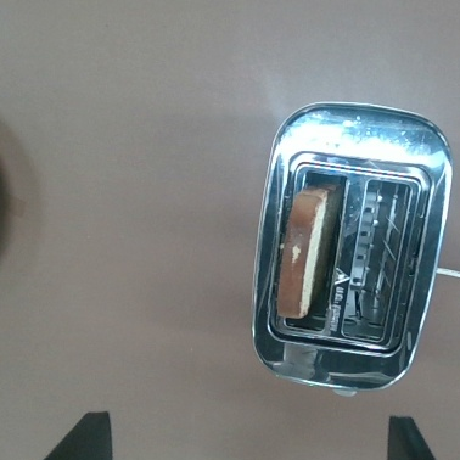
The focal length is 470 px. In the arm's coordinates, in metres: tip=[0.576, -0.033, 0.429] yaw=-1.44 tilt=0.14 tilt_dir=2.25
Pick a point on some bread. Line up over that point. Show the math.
Bread: at (307, 254)
Spot straight below the gripper: (299, 284)
Error right in the image ≈ 0.006 m
Error up in the image ≈ 0.023 m
Image right, in the arm's axes = (cos(yaw), sin(yaw)) = (cos(-1.44), sin(-1.44)) = (0.130, -0.991)
Image up, in the arm's axes = (-sin(yaw), cos(yaw)) = (0.991, 0.130)
Move = error right × image right + error up × image up = 0.006 × (0.130, -0.991) + 0.023 × (0.991, 0.130) = (0.024, -0.003) m
Goal = tip + move = (0.576, -0.033) + (0.024, -0.003) = (0.600, -0.036) m
Length of the move = √(0.024² + (-0.003)²) = 0.024 m
Lined up before moving (within 0.02 m)? 0.024 ≥ 0.02, so no
